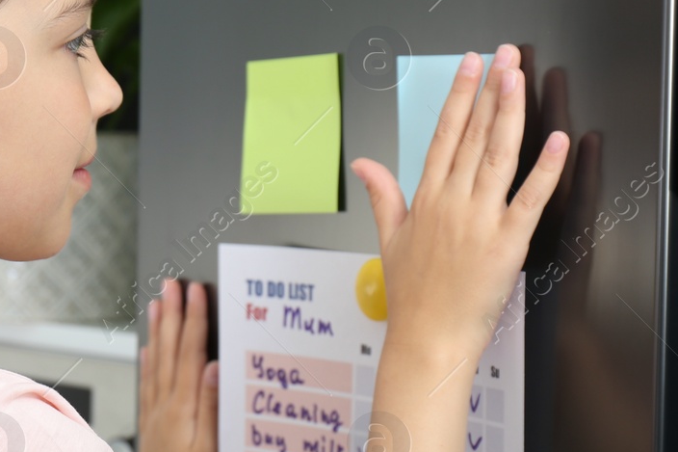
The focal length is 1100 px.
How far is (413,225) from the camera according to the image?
2.08 feet

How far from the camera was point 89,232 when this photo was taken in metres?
1.21

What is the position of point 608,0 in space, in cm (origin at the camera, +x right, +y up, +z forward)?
(13, 11, 58)

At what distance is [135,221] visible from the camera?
124 centimetres

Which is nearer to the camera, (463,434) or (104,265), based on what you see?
(463,434)

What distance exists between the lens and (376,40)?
68 cm

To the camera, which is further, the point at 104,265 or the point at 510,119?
the point at 104,265

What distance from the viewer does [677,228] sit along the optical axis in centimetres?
57

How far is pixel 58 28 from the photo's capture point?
2.04 ft

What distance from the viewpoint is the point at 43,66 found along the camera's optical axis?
0.61 meters

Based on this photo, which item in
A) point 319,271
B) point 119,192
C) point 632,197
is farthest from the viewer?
point 119,192

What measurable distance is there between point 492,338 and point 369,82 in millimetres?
172

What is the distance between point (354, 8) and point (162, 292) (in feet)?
0.91

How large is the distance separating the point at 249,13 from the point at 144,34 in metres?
0.13

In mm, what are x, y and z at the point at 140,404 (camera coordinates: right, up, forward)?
(-161, -144, 877)

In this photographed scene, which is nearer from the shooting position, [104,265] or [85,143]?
[85,143]

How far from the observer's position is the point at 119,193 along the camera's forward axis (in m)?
1.21

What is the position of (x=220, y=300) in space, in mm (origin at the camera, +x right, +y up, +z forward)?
(-86, -54, 794)

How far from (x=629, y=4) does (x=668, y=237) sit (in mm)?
116

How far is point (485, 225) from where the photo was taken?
0.60 metres

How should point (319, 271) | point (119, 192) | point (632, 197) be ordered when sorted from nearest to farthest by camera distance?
point (632, 197)
point (319, 271)
point (119, 192)

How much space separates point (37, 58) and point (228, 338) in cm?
26

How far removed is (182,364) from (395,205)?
0.25 m
